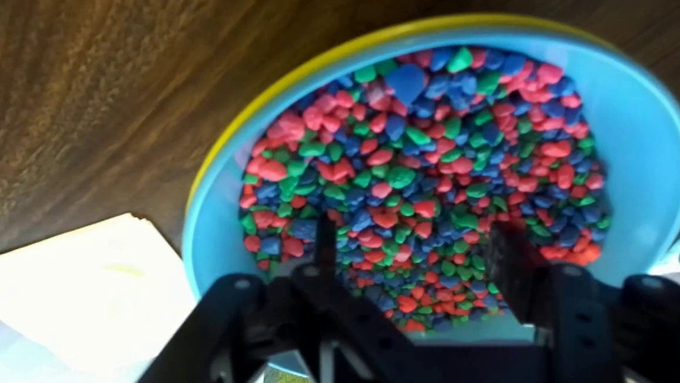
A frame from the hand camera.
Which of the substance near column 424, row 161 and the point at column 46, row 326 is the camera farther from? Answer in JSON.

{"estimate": "point at column 46, row 326"}

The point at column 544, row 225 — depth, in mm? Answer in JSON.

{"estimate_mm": 183}

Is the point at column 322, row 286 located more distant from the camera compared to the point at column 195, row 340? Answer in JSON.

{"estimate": true}

